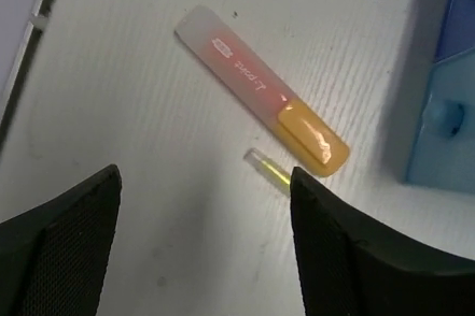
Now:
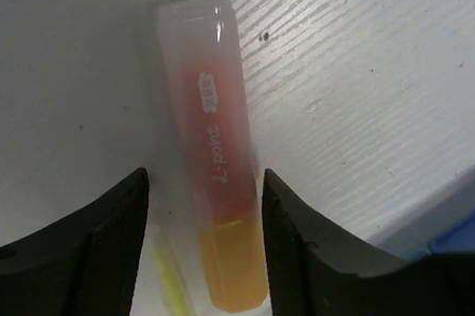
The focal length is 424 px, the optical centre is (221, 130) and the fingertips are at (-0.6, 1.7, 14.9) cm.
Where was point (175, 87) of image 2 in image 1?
[206, 57]
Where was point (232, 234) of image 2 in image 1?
[293, 114]
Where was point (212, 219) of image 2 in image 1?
[274, 114]
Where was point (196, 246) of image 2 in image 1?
[277, 142]
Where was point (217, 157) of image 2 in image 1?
[251, 76]
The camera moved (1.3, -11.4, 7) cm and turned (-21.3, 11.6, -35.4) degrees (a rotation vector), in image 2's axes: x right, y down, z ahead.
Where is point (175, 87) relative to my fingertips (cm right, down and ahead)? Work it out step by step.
In image 1: (206, 57)
Lens distortion: small
Without the rotation = (206, 57) rotated by (21.3, -11.6, 35.4) degrees = (221, -140)
Disparity in y = -140 − 87 = -227 px
Pixels from centre = -140 − 130 = -270 px
Depth = (focal length × move down − pixels from centre × move ahead) ÷ disparity = (424 × (-11.4) − (-270) × 7) ÷ (-227) = (-4833.6 − (-1890)) ÷ (-227) = -2943.6 ÷ (-227) = 13.0 cm
Right of the camera = (x − centre x) × depth ÷ focal length = (175 − 221) × 13.0 ÷ 424 = -1.4 cm
Down from the camera = (y − centre y) × depth ÷ focal length = (87 − 130) × 13.0 ÷ 424 = -1.3 cm
From the fingertips = (right, down, depth) − fingertips = (-1.4, -1.3, 13.0) − (-0.6, 1.7, 14.9) = (-0.8, -3.0, -1.9) cm
Would the fingertips close on that exact spot? no
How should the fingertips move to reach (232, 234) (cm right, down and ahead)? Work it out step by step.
In image 1: (293, 114)
Lens distortion: small
Without the rotation = (293, 114) rotated by (21.3, -11.6, 35.4) degrees = (258, -20)
Disparity in y = -20 − 234 = -254 px
Pixels from centre = -20 − 130 = -150 px
Depth = (focal length × move down − pixels from centre × move ahead) ÷ disparity = (424 × (-11.4) − (-150) × 7) ÷ (-254) = (-4833.6 − (-1050)) ÷ (-254) = -3783.6 ÷ (-254) = 14.9 cm
Right of the camera = (x − centre x) × depth ÷ focal length = (232 − 221) × 14.9 ÷ 424 = 0.4 cm
Down from the camera = (y − centre y) × depth ÷ focal length = (234 − 130) × 14.9 ÷ 424 = 3.7 cm
From the fingertips = (right, down, depth) − fingertips = (0.4, 3.7, 14.9) − (-0.6, 1.7, 14.9) = (1.0, 2.0, 0.0) cm
Would the fingertips close on that exact spot? maybe
